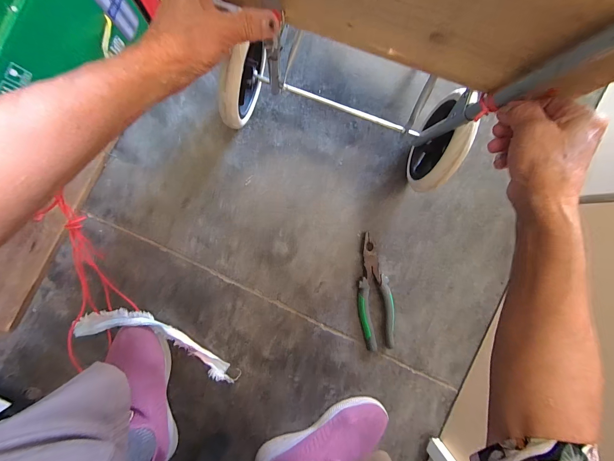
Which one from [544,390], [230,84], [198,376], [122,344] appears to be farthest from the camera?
[198,376]

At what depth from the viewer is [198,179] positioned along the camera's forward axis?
0.46m

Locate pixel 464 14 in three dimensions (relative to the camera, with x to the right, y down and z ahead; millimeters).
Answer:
(117, -160, 206)

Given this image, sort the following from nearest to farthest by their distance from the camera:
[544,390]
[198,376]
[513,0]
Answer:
[513,0] < [544,390] < [198,376]

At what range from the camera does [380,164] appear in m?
0.49

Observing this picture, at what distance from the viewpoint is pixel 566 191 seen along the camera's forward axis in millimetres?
219

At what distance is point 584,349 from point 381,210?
0.32m

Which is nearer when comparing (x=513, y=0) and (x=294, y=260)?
(x=513, y=0)

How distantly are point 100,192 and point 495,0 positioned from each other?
0.54 meters

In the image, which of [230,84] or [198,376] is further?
[198,376]

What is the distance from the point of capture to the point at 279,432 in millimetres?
483

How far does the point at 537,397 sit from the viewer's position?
219 mm

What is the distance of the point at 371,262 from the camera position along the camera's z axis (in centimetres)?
47.7

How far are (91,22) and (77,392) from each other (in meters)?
0.40

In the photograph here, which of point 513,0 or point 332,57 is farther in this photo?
point 332,57

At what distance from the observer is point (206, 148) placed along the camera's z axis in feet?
1.50

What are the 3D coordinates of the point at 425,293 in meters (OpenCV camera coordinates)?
(0.218, 0.117, 0.506)

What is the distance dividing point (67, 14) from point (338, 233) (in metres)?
0.44

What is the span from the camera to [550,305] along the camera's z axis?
8.80 inches

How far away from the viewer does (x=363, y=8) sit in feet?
0.75

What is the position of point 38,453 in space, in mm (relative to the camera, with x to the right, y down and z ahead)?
(-185, 153, 184)

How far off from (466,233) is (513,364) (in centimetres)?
31.6

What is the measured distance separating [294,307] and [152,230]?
0.901 feet
